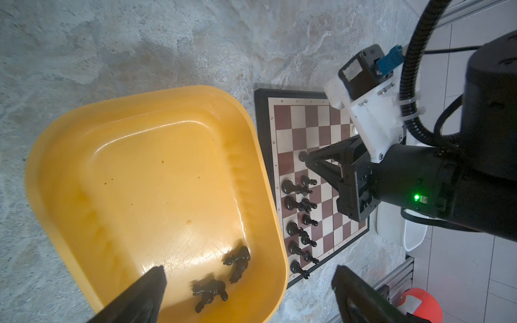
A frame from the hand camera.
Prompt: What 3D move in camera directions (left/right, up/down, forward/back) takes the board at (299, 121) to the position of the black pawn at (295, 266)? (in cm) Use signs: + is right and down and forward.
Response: [+0, +22, +1]

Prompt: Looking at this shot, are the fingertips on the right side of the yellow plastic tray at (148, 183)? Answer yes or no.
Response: Yes.

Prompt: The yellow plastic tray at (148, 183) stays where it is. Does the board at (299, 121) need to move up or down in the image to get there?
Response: down

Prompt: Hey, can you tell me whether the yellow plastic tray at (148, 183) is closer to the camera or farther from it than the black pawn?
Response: closer

